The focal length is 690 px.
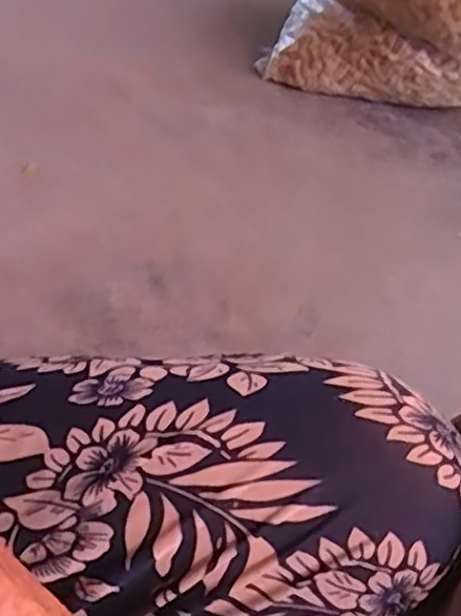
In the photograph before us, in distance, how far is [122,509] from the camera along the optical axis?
24.0cm

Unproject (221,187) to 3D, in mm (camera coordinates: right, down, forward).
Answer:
(-14, -197, 1156)

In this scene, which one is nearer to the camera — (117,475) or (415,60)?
(117,475)

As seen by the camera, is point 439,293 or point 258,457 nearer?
point 258,457

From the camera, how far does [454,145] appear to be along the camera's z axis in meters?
1.255

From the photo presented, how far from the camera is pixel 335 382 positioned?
10.15 inches

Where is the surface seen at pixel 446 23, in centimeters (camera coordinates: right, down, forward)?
(37.0, -48.3, 118.7)

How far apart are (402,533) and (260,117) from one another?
3.750ft

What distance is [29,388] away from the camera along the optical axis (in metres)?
0.273

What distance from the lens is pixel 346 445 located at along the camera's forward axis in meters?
0.242

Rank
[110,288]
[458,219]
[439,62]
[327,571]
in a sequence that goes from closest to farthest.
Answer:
1. [327,571]
2. [110,288]
3. [458,219]
4. [439,62]

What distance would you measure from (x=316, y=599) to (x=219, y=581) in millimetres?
36

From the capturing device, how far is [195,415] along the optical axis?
9.85 inches

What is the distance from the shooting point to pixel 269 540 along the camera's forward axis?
0.766 ft

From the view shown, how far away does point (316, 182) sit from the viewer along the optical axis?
114.9 cm

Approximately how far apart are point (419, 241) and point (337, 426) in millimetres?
854

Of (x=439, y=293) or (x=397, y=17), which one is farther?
(x=397, y=17)

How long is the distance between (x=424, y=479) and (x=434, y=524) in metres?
0.016

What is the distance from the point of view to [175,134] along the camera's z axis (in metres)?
1.286

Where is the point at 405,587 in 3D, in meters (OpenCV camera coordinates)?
(0.064, 0.102, 0.244)

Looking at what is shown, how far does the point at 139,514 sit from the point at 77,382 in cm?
6.1

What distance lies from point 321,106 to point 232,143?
0.209 m

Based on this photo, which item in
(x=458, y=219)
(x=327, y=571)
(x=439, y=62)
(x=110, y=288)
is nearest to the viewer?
(x=327, y=571)
